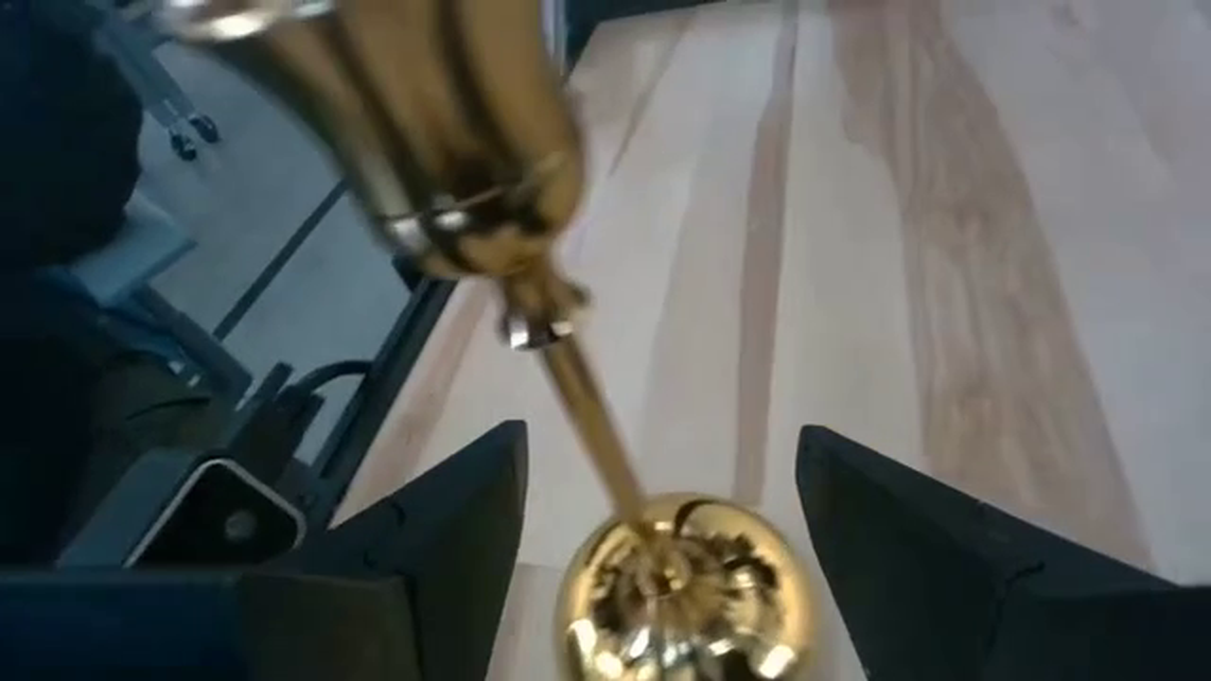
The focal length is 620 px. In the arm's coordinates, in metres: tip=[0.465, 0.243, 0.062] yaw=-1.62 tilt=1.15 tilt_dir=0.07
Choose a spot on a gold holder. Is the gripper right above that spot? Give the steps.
Gold holder: pixel (419, 78)
Spot straight below the gripper: (711, 583)
Gap right in the picture: about -0.005 m
Gap up in the picture: about -0.016 m (measured parallel to the ground, though from here the point appears above the landing spot)
Picture right, in the arm's axes = (cos(yaw), sin(yaw)) = (cos(-1.62), sin(-1.62)) = (-0.049, -0.999)
Picture up, in the arm's axes = (-sin(yaw), cos(yaw)) = (0.999, -0.049)
Move = gap right * picture right + gap up * picture up = -0.005 * (-0.049, -0.999) + (-0.016) * (0.999, -0.049) = (-0.016, 0.006) m
Target = tip + move = (0.465, 0.243) + (-0.016, 0.006) = (0.449, 0.249) m
Length of the move = sqrt((-0.016)^2 + 0.006^2) = 0.017 m
Lined up (within 0.02 m)? 0.017 < 0.02, so yes
